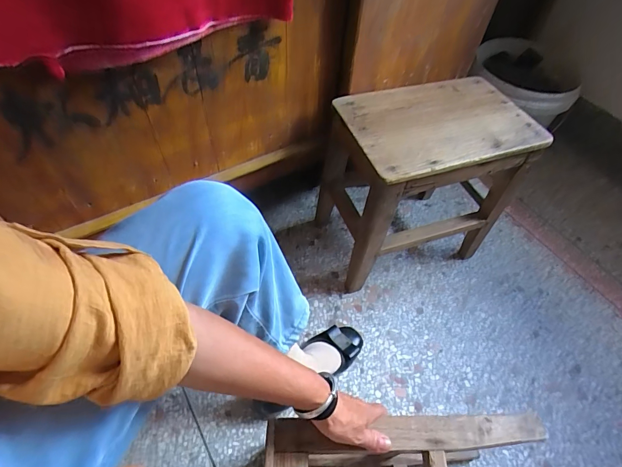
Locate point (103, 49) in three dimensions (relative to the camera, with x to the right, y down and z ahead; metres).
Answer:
(-0.225, -0.201, 0.397)

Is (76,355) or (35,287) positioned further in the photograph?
(76,355)

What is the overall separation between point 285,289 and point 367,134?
290 mm

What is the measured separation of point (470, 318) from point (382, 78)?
0.53 metres

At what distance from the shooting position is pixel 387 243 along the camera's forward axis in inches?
27.28

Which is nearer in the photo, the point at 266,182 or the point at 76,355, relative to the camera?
the point at 76,355

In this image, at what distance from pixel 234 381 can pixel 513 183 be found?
23.79 inches

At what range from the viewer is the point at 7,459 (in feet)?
0.91

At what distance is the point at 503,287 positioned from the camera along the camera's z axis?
0.83 metres

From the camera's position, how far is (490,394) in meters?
0.69

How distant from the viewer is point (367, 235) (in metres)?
0.64

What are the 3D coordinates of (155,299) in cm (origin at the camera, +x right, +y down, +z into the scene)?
(-11.5, 4.8, 26.8)

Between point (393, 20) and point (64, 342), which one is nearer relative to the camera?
point (64, 342)

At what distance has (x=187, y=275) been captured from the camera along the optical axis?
0.33 metres

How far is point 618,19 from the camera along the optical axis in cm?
97.7

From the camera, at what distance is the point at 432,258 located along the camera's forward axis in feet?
2.85

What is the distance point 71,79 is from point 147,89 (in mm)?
93

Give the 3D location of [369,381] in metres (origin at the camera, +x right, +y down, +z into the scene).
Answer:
(0.110, 0.279, 0.686)

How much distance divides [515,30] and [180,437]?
1.31m

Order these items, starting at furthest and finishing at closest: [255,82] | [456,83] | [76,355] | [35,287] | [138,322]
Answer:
[456,83] → [255,82] → [138,322] → [76,355] → [35,287]

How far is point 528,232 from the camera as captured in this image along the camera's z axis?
37.19 inches

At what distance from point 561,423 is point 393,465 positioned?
0.34 meters

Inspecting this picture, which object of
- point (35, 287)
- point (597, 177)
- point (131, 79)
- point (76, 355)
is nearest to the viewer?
point (35, 287)
